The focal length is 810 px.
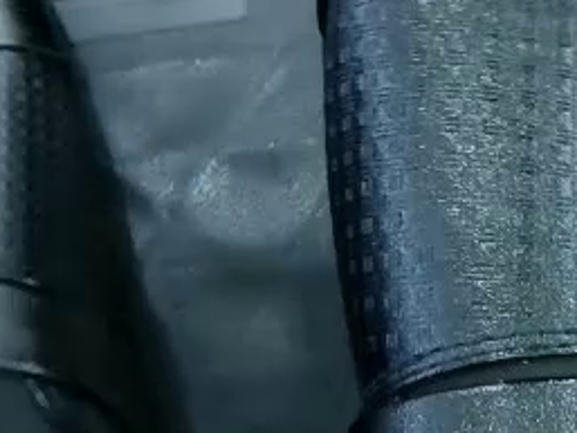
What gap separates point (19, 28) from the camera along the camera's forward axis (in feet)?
0.739

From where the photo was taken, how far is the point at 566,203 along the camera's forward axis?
0.357 feet

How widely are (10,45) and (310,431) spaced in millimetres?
150

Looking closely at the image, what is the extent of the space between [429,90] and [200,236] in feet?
0.489

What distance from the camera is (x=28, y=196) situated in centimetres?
20.2

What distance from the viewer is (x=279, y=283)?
0.841ft

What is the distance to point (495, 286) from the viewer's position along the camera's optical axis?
0.108m

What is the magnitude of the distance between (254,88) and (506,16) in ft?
0.479

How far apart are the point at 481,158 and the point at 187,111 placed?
158 mm

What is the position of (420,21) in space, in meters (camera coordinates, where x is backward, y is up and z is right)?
(-0.121, 0.030, 0.020)

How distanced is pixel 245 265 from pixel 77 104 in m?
0.073

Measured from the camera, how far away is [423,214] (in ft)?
0.376

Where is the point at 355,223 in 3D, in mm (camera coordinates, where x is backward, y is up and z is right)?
(-125, -1, 10)

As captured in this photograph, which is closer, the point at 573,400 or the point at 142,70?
the point at 573,400

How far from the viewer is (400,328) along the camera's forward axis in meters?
0.113

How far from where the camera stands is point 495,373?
0.340 ft

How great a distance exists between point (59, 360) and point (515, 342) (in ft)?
0.365

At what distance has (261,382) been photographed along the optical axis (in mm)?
256

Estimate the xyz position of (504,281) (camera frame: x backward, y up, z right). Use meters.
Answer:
(-0.107, -0.009, 0.029)
